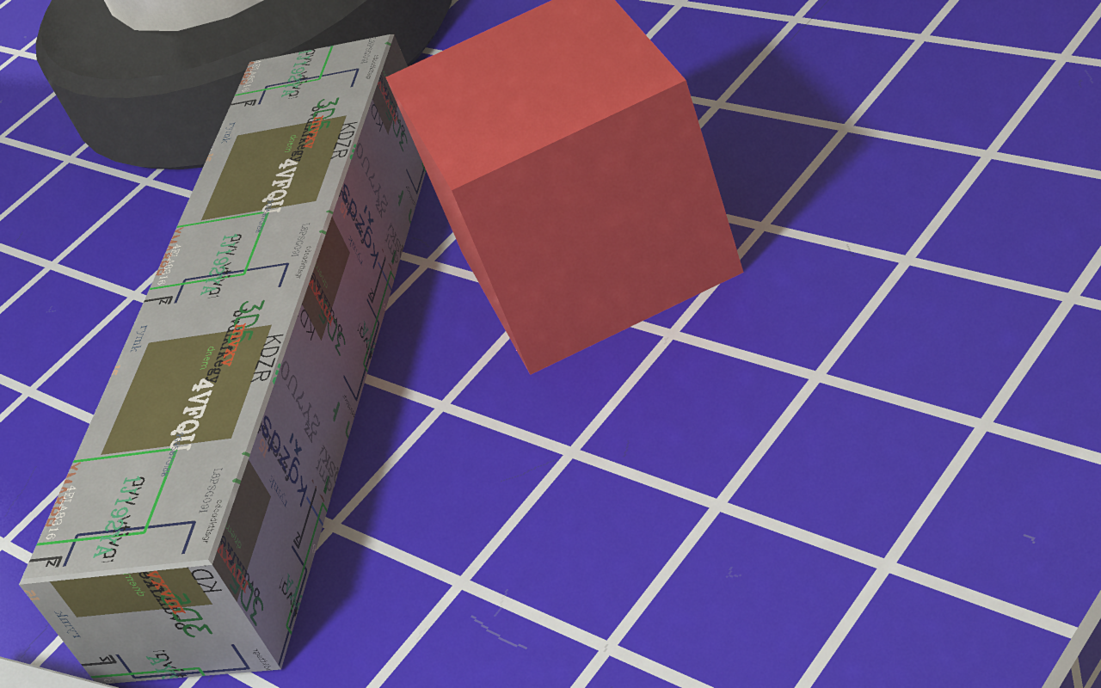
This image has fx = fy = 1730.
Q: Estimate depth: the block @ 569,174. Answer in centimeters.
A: About 39.2 cm from the camera.
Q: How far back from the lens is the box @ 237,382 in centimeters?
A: It's 39.1 cm away.
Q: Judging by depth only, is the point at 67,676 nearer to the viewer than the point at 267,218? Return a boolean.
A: true
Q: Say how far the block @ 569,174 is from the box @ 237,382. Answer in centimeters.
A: Around 8.9 cm.
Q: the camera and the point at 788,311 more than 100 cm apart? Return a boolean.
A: false
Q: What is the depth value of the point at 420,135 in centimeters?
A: Looks like 40.4 cm.
